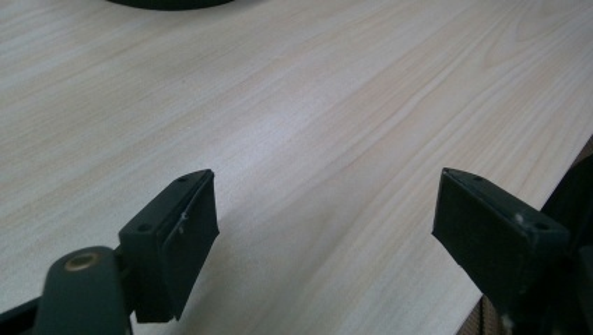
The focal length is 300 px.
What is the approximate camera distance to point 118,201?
0.396 feet

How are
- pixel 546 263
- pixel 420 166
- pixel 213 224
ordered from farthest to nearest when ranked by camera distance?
pixel 420 166, pixel 213 224, pixel 546 263

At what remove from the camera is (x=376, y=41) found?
0.18m

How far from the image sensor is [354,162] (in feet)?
0.48

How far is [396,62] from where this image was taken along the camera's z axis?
17.4cm

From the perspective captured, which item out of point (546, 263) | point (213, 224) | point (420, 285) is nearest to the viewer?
point (546, 263)

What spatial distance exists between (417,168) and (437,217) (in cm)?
5.9

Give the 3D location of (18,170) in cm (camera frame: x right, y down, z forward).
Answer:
(-10.9, 0.1, 11.8)

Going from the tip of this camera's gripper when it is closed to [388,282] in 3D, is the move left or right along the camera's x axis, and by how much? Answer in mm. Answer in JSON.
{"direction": "right", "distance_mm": 29}

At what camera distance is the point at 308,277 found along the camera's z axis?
123 millimetres

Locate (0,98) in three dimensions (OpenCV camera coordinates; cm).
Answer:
(-12.4, -2.9, 12.7)

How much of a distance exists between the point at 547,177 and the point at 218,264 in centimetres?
17.5

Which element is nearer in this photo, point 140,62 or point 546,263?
point 546,263

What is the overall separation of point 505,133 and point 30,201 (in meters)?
0.23

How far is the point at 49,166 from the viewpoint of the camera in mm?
121

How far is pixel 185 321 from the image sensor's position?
4.34 inches

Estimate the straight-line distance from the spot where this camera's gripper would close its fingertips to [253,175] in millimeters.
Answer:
36

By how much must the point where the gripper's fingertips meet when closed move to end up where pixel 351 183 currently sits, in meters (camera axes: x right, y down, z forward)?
(0.016, 0.000, 0.028)

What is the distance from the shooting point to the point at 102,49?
5.64 inches

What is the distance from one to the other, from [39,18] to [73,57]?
2.7cm

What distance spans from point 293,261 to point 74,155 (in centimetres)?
10.0

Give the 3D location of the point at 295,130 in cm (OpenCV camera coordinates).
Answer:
(0.0, -1.8, 14.7)

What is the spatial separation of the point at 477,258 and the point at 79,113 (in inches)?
6.21

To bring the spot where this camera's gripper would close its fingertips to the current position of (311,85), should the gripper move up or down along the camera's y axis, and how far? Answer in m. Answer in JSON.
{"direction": "up", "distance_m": 0.050}

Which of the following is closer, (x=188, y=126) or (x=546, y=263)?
(x=546, y=263)

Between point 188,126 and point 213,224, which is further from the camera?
point 188,126

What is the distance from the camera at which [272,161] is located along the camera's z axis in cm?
13.9
